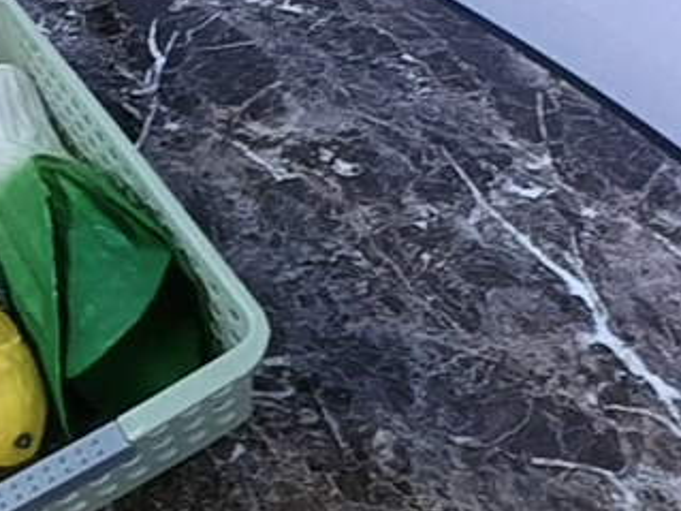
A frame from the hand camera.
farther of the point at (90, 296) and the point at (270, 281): the point at (270, 281)
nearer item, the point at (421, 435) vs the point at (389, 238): the point at (421, 435)
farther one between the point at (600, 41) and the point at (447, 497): the point at (600, 41)
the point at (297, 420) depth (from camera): 33 centimetres
